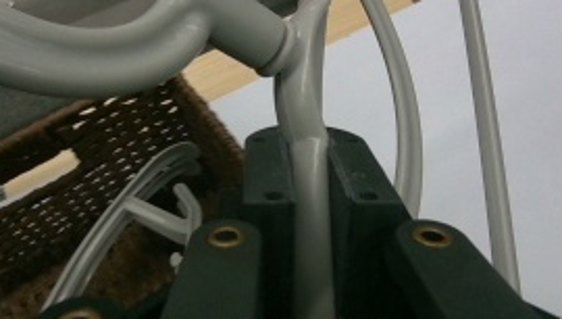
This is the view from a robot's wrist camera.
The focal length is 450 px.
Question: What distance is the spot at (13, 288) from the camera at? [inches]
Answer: 13.7 in.

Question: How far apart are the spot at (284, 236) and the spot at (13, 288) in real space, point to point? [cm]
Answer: They're about 35.0 cm apart.

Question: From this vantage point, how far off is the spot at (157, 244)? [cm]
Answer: Close to 36.3 cm.

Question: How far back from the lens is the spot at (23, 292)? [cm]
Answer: The camera is 34.4 cm from the spot at (23, 292).

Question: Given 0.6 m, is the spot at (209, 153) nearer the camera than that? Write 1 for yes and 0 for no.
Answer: 1

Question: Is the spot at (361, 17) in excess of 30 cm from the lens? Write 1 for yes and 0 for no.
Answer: 1

